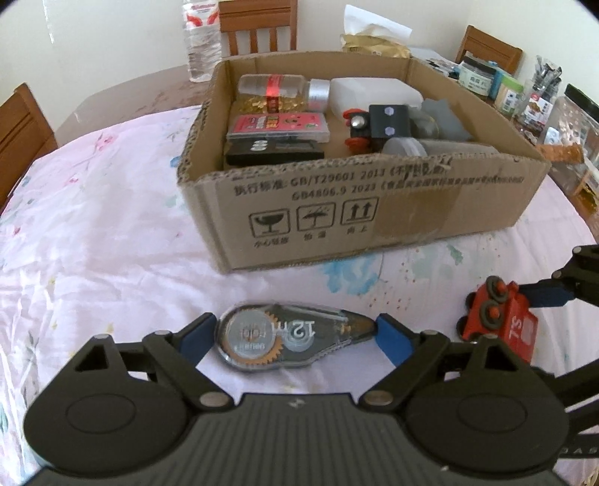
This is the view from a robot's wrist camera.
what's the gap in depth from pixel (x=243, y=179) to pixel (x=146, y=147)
Along the optical axis, pixel (x=146, y=147) is offset behind pixel (x=243, y=179) by 149 millimeters.
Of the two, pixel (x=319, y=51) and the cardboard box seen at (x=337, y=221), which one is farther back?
From the camera's viewpoint, the farther of pixel (x=319, y=51) and the cardboard box seen at (x=337, y=221) is pixel (x=319, y=51).
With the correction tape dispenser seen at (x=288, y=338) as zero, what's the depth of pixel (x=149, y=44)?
Pixel (x=149, y=44) is farther from the camera than the correction tape dispenser seen at (x=288, y=338) by 678 millimeters.
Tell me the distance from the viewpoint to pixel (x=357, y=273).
Along the camera's viewing axis, pixel (x=357, y=273) is 175 millimeters out.
